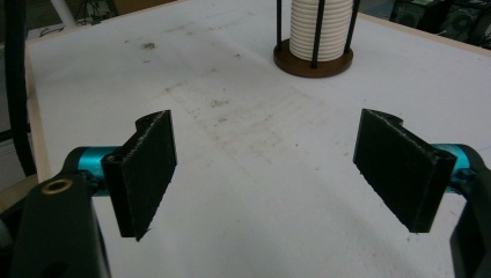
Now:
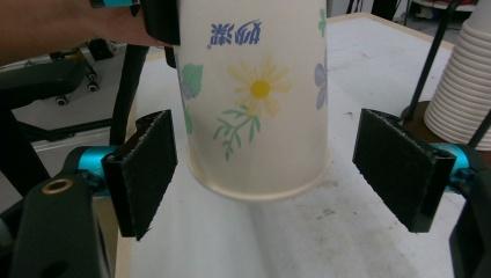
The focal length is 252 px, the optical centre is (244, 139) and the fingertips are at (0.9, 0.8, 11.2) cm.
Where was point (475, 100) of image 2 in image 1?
[309, 22]
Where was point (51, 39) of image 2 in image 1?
out of view
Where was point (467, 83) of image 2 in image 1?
[303, 11]
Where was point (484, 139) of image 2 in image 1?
[321, 52]
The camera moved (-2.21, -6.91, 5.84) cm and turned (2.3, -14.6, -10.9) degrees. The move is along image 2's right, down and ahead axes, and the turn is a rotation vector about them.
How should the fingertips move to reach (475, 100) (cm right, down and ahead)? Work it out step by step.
Same point in image 1: (309, 22)
Lens distortion: small
With the camera's turn undone = (309, 22) rotated by (-2.3, 14.6, 10.9) degrees = (405, 43)
Parallax in x = 405 - 475 = -70 px
Pixels from centre = 405 - 244 = 161 px
Depth = (focal length * move right - pixels from centre * move ahead) / parallax = (252 * (-2.21) - 161 * 5.84) / (-70) = (-556.92 - 940.24) / (-70) = -1497.16 / (-70) = 21.4 cm
Right of the camera: about 19.8 cm
Down from the camera: about -3.4 cm
From the fingertips = (right, down, depth) - fingertips = (19.8, -3.4, 21.4) - (0.9, 0.8, 11.2) = (18.9, -4.2, 10.2) cm
Would the fingertips close on that exact spot? no
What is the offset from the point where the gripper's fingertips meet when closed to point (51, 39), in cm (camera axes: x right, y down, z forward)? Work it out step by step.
Same point in image 1: out of view, so can't triangulate
Estimated depth: about 23.9 cm
Right of the camera: about -18.5 cm
Down from the camera: about -9.6 cm
From the fingertips = (right, down, depth) - fingertips = (-18.5, -9.6, 23.9) - (0.9, 0.8, 11.2) = (-19.4, -10.4, 12.7) cm
Would the fingertips close on that exact spot? no
